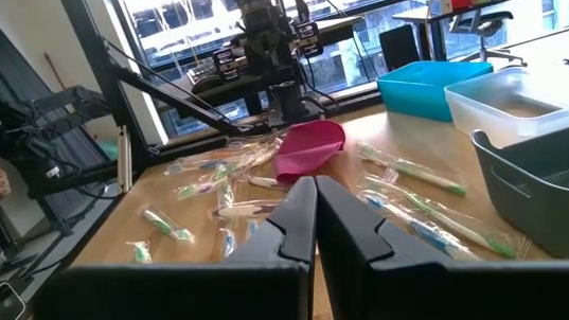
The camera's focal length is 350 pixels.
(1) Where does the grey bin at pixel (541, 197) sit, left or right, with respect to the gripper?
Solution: right
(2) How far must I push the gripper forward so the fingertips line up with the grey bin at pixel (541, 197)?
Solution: 13.0 cm
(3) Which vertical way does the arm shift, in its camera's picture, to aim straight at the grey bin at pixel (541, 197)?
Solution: down
